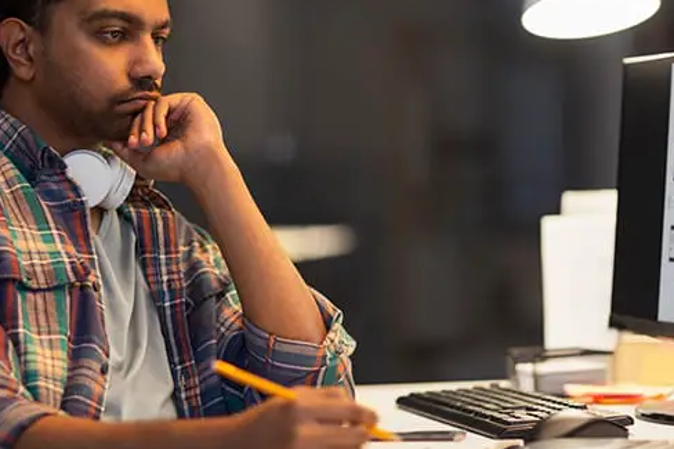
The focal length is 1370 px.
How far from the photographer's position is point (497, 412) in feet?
5.23

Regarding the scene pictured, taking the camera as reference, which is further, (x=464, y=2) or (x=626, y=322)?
(x=464, y=2)

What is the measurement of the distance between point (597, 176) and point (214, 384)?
1888mm

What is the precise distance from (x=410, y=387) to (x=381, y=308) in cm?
131

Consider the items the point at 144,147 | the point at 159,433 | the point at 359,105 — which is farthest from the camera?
the point at 359,105

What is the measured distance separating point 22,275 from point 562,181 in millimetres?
2063

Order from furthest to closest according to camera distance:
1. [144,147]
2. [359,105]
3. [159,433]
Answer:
[359,105] → [144,147] → [159,433]

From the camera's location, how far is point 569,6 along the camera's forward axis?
6.84ft

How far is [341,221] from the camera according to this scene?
3.26 meters

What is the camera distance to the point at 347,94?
3.26 meters

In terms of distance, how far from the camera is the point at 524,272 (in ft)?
11.0

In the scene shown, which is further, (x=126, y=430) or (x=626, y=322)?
(x=626, y=322)

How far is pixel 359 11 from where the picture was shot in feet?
10.7

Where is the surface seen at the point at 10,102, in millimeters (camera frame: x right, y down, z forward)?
(-430, -160, 1817)

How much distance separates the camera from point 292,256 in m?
3.23

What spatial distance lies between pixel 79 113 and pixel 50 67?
70mm

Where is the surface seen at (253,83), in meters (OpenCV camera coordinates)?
(-0.20, -0.33, 3.22)

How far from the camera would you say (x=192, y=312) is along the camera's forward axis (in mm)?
1780

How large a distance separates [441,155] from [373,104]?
0.21 m

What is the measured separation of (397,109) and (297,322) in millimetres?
1640

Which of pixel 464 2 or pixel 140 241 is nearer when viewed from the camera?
pixel 140 241

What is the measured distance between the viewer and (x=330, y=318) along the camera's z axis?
1745 millimetres

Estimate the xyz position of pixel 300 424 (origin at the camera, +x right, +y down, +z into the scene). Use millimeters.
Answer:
(-32, 177, 1227)
